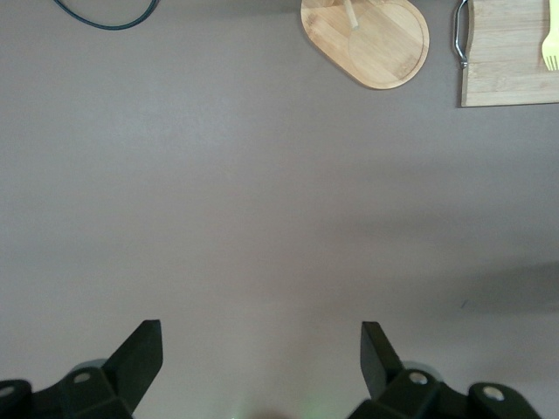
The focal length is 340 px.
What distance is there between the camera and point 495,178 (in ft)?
1.921

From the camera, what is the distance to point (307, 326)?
0.652 metres

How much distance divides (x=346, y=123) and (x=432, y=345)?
456 mm

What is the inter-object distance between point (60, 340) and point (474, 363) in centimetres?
82.4

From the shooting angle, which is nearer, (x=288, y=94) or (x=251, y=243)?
(x=288, y=94)

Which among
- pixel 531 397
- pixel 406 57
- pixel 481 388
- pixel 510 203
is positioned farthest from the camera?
pixel 531 397

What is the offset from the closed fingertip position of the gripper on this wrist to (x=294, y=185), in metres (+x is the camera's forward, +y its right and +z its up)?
(0.433, 0.032, 0.111)

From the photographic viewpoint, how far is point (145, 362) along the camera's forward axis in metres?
0.135

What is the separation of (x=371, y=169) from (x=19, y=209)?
643 mm

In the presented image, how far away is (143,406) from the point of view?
0.701 metres

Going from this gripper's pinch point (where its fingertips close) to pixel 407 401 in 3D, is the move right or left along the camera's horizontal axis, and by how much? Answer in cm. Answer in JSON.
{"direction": "right", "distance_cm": 4.5}

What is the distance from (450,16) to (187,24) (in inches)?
16.63

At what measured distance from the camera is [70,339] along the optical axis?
0.672m

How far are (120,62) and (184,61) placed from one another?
0.359 ft

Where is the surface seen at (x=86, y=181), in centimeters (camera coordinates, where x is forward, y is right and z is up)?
(60.4, -35.3, 5.8)

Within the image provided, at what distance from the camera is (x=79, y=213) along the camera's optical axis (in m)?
0.617

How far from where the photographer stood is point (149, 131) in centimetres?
58.3

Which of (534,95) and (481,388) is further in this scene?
(534,95)

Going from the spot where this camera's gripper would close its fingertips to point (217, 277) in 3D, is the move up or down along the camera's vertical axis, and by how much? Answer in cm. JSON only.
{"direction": "down", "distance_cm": 5.8}

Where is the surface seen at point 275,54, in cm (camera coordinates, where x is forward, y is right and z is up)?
(55.3, -1.1, 26.1)

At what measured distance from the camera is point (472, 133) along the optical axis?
571mm

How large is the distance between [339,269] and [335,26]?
0.411 metres

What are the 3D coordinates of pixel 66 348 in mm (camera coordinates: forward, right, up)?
(676, -434, -273)

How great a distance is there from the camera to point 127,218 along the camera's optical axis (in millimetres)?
617

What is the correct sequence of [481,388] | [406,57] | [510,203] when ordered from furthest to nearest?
[510,203] → [406,57] → [481,388]

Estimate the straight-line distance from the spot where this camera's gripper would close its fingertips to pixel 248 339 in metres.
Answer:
0.533

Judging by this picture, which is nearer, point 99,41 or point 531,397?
point 99,41
